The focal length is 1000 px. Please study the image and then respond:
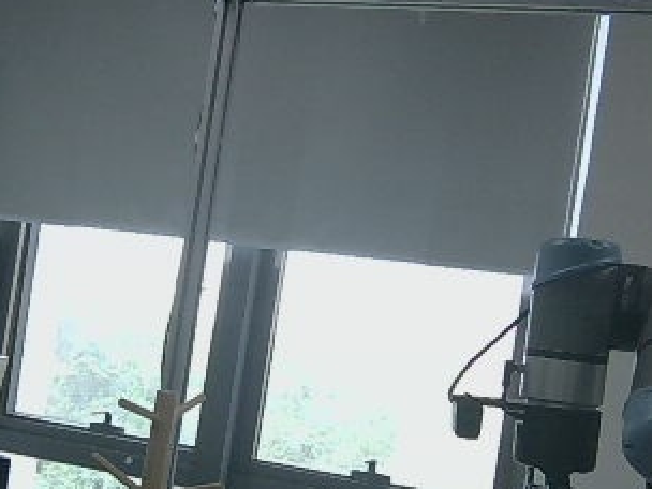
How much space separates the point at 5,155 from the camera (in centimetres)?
288.1

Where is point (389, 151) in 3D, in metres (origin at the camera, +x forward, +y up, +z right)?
(2.629, 0.238, 0.161)

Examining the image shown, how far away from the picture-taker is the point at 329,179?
2.66 meters

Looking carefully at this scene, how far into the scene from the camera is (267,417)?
2760 millimetres

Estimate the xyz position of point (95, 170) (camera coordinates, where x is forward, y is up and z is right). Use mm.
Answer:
(2813, 207, -648)

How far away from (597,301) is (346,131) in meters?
1.81

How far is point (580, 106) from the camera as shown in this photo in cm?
252.4

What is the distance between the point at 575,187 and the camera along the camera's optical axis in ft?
8.19

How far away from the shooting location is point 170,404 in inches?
43.19

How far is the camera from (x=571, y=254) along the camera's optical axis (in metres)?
0.92

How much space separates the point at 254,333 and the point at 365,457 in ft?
1.53

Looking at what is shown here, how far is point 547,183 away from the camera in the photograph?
2.51 m

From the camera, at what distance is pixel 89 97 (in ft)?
9.34

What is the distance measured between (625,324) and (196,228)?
69.3 cm

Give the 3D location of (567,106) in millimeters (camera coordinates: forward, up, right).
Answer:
(2528, 333, 587)
